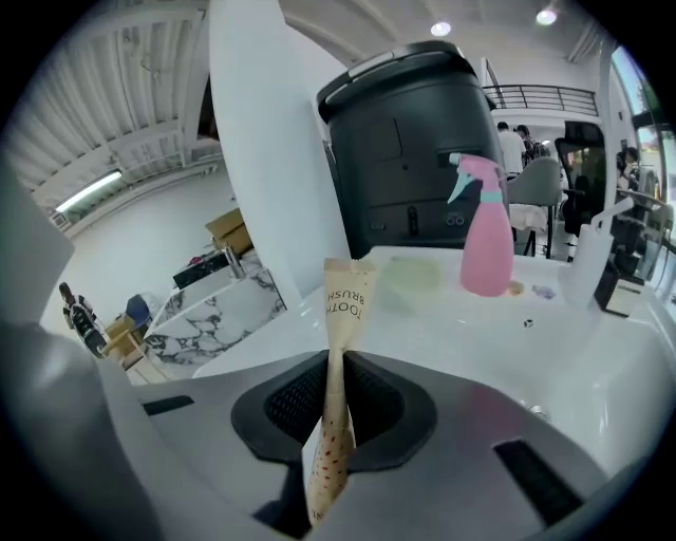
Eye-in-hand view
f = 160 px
Prompt: 20 inches — is the spot at x=263, y=164 closer than that to the camera? (yes/no)
Response: yes

Prompt: Find the real distance, not the image one, between the spot at x=227, y=335 and the spot at x=476, y=224. Answer in inches.
Response: approx. 27.0 inches

Prompt: Range to the spot at x=227, y=335? Answer in inches.
Response: approx. 17.7 inches

Prompt: Is the spot at x=476, y=224 less than 4.3 inches out from the lens? (yes/no)
Response: no

Prompt: How far is it from the spot at x=417, y=217 over to the spot at x=249, y=229? Answer in inches.
Response: approx. 20.8 inches

Prompt: How far from the camera would you say the spot at x=417, y=217 is? Answer in inches.
Response: approx. 16.5 inches

